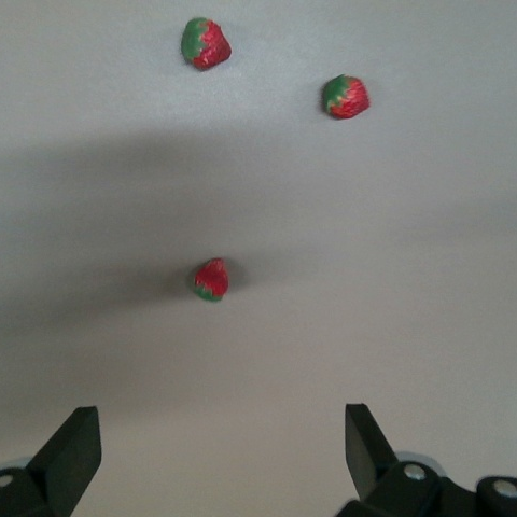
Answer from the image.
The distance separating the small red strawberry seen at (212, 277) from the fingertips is 20.2 cm.
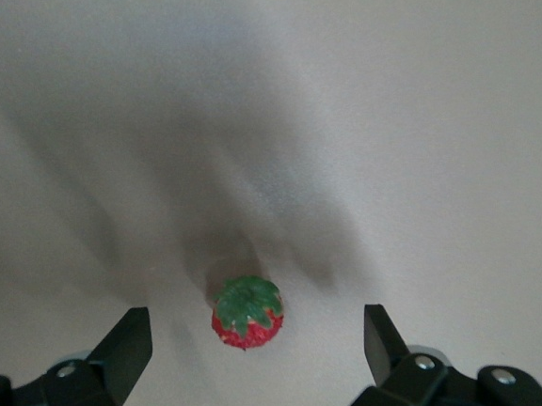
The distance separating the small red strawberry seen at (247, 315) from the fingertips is 1.8 cm.
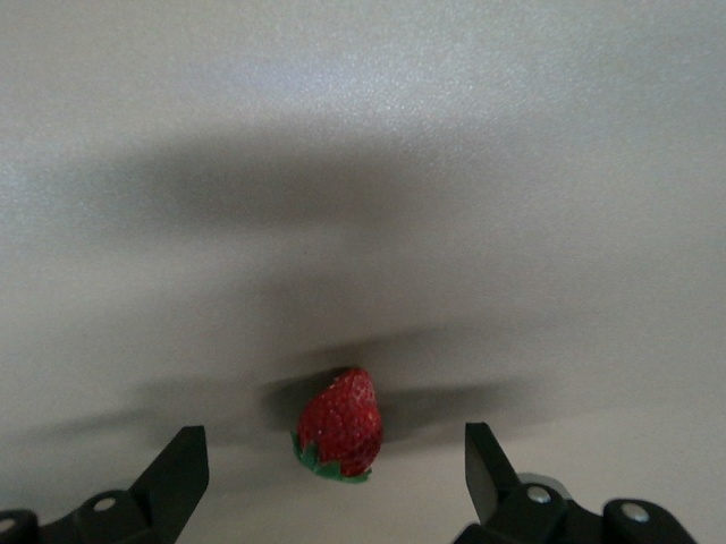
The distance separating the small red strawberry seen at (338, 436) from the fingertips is 1.1 cm.
